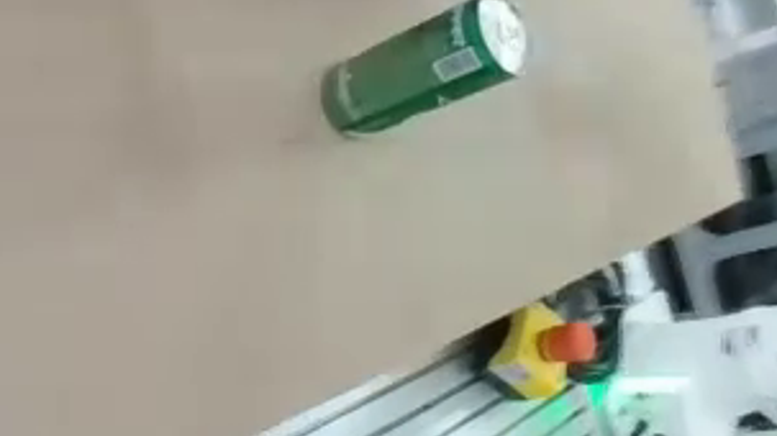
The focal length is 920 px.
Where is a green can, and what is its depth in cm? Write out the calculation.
Pixel: (467, 50)
Endpoints: (406, 30), (443, 104)
Span in the image = sqrt((443 - 406)^2 + (104 - 30)^2) = 83 px
Real span: about 4.7 cm
Depth = focal length * real span / span in the image = 920 * 4.7 / 83 = 52.1 cm
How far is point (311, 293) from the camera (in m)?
0.542
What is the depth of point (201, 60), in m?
0.496
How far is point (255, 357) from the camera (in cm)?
50.2
